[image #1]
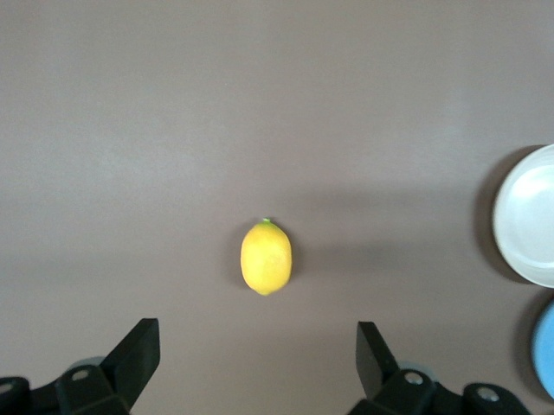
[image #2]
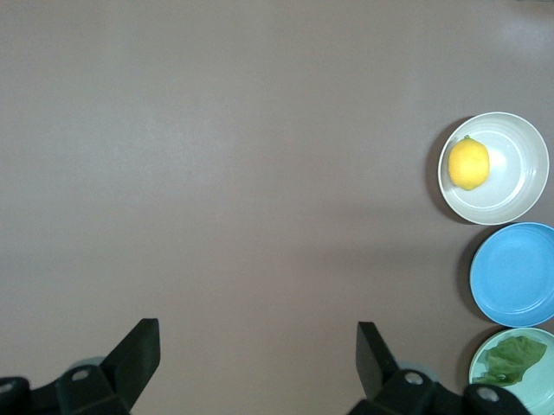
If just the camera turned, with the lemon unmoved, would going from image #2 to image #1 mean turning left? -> no
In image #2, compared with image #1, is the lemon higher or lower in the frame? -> higher
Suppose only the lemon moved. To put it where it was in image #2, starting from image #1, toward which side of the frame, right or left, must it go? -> right
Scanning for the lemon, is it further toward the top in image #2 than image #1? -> yes
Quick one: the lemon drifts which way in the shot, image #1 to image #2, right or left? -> right
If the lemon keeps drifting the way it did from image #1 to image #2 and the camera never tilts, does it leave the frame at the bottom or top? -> top
